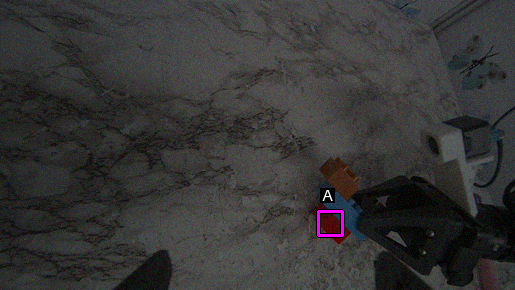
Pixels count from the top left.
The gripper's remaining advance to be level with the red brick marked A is 10.1 centimeters.
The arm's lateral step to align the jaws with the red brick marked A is 6.4 centimeters right.
